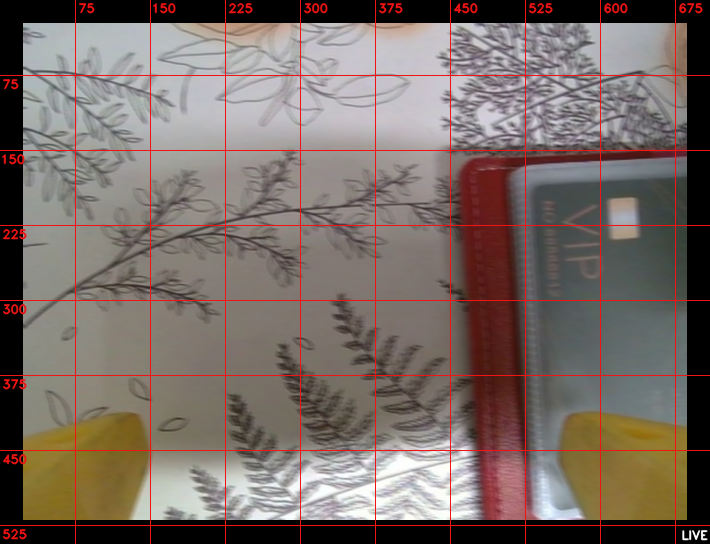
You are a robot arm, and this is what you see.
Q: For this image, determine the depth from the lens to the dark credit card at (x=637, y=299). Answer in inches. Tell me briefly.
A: Somewhere near 4.8 inches.
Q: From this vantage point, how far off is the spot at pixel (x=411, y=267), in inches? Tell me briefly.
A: That's 4.9 inches.
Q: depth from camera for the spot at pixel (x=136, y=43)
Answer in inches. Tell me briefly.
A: Depth: 4.5 inches.
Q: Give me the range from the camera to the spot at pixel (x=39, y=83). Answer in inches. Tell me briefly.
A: Looks like 4.4 inches.
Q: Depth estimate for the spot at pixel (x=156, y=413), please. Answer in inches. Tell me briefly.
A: It's 4.6 inches away.
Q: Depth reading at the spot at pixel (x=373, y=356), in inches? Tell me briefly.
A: Maybe 4.8 inches.
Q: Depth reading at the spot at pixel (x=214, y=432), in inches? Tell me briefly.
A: The spot at pixel (x=214, y=432) sits about 4.6 inches away.
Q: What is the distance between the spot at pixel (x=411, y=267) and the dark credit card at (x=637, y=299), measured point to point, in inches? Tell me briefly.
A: Looks like 2.4 inches.
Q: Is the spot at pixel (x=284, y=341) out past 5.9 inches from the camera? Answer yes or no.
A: no
